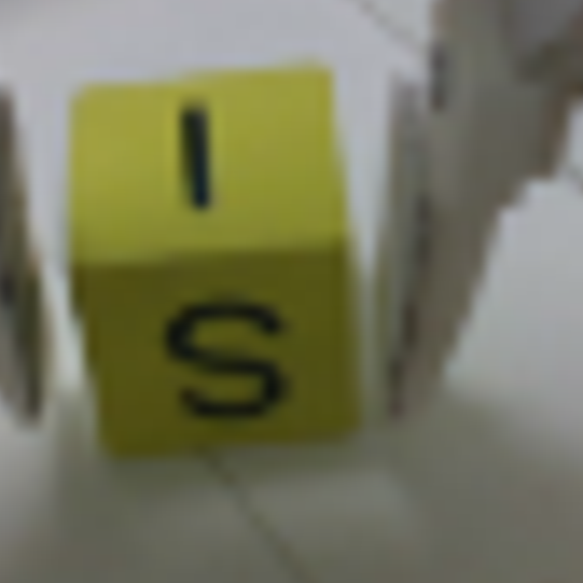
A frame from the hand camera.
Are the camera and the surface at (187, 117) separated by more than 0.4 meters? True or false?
false
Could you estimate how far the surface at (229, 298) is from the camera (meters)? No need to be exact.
The surface at (229, 298) sits about 0.17 meters away.
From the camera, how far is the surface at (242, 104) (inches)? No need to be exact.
7 inches from the camera.
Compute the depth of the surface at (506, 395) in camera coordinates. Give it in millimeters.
About 199 millimeters.
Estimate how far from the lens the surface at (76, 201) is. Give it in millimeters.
About 169 millimeters from the camera.
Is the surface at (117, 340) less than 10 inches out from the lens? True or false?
true
